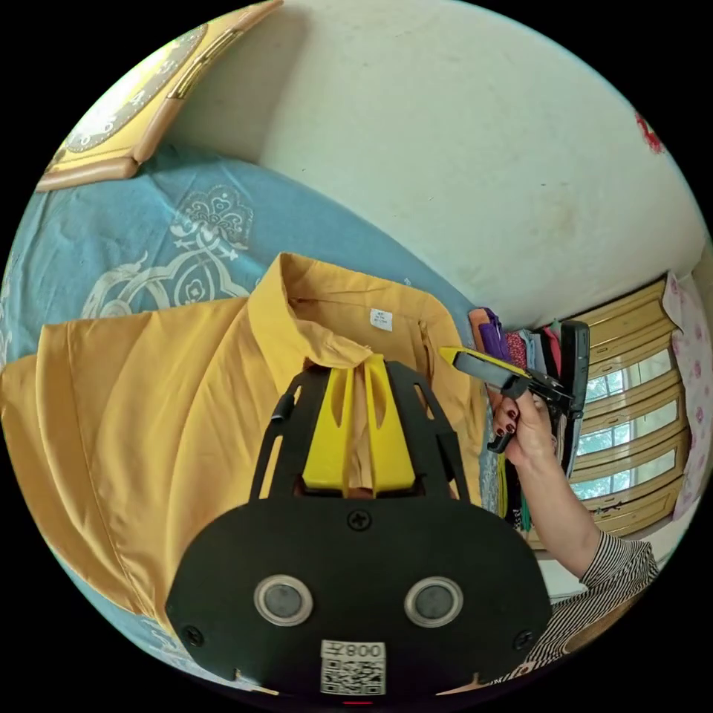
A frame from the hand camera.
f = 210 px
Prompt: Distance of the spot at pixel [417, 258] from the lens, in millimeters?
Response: 517

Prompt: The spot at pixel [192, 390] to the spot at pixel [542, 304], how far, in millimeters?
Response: 1312

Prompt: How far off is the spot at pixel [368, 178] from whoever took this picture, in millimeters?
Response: 319

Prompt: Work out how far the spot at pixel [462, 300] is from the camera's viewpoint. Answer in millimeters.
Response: 697

